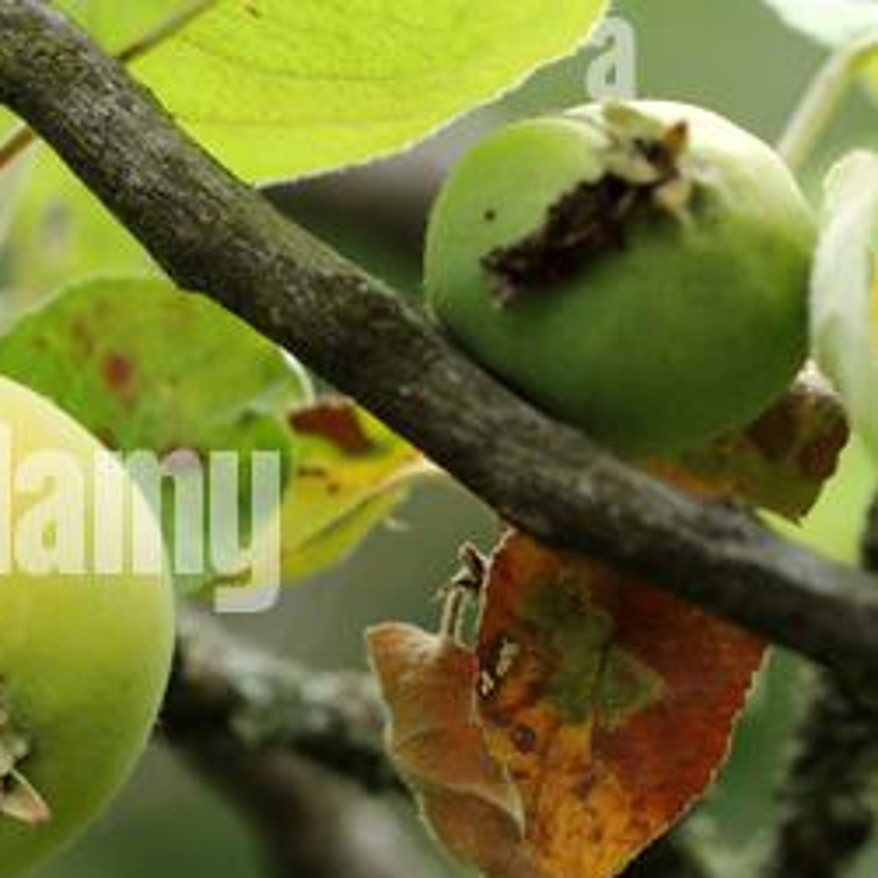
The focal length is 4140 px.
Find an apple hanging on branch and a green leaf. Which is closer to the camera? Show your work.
Apple hanging on branch: pixel (627, 271), depth: about 39.7 cm
Green leaf: pixel (166, 393), depth: about 48.2 cm
Compare the depths: 39.7 < 48.2
Closer: apple hanging on branch
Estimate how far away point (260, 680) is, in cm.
58.6
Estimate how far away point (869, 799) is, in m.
0.558
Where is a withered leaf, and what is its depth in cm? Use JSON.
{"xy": [561, 722], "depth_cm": 43.4}
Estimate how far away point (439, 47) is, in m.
0.441
